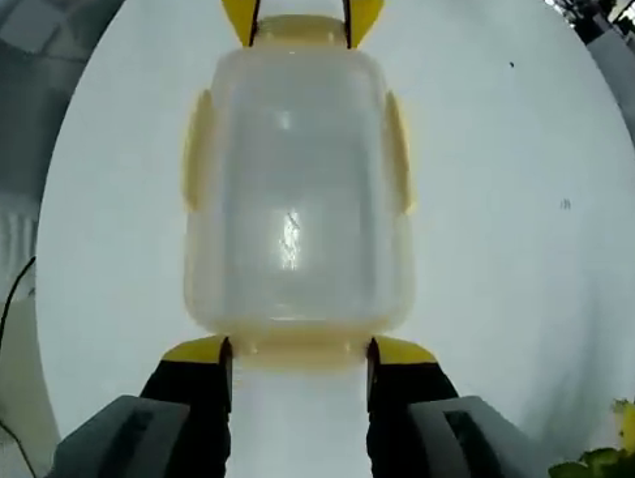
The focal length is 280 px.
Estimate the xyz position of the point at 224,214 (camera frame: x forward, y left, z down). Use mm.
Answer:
(190, 66, -17)

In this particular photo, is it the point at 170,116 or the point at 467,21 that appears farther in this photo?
the point at 467,21

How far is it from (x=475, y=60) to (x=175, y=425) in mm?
417

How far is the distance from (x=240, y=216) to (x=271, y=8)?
257 millimetres

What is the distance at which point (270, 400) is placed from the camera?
0.18 meters

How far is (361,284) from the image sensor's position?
7.87 inches

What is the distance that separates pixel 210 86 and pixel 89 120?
0.14 m

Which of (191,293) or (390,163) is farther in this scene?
(390,163)

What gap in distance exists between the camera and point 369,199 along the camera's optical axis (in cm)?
20.9

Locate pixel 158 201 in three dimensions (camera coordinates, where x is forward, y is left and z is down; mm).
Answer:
(195, 128, -28)

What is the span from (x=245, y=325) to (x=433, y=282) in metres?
0.15

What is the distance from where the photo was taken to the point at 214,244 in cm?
18.8

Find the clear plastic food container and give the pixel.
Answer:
(295, 193)

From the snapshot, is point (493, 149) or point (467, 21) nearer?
point (493, 149)

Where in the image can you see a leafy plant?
(623, 461)

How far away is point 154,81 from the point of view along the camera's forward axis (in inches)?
8.26

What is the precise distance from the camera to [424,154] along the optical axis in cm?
22.4

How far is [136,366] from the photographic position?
173mm

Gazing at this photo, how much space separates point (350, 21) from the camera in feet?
0.41
